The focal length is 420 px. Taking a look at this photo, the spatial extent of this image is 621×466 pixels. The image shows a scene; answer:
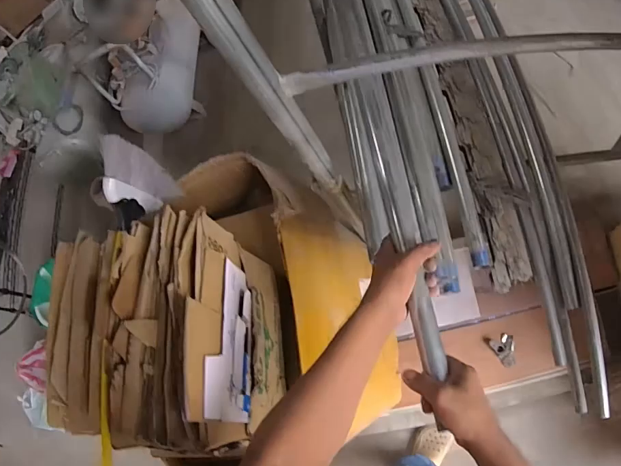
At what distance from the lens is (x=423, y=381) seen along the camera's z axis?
18.57 inches

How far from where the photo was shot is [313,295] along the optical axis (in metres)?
0.859

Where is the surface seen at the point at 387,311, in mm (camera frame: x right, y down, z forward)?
(90, 93, 485)

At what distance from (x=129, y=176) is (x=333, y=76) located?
1.343 feet

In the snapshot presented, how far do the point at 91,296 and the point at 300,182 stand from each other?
51.5cm

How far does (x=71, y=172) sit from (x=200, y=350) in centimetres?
161.0

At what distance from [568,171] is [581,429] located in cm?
85.1

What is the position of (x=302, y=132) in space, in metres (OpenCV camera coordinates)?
(-0.015, -0.150, 0.615)

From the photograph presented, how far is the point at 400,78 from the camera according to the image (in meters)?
0.816

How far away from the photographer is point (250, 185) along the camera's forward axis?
3.222ft

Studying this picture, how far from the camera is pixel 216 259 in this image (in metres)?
0.621

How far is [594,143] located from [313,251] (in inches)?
51.45

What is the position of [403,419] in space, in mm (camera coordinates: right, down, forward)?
(274, 573, 1175)

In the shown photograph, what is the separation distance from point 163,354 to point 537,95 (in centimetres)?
146.1

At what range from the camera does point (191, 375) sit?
48.4cm

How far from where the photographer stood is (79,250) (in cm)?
70.8

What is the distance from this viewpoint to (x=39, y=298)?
54.43 inches

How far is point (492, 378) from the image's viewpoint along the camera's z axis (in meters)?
1.057
